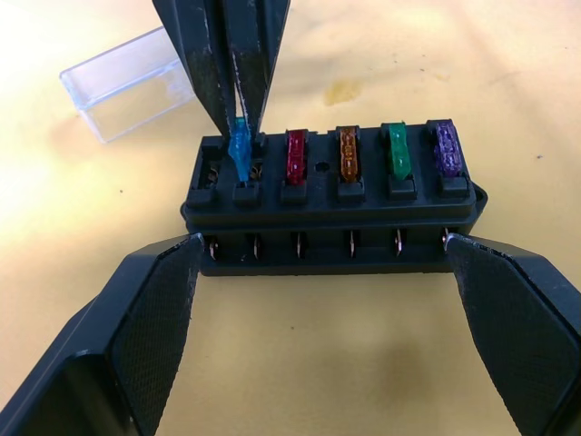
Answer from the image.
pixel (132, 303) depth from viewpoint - 6.3 cm
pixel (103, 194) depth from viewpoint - 16.4 cm
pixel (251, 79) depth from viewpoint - 10.0 cm
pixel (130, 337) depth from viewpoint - 6.1 cm
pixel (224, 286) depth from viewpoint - 13.6 cm
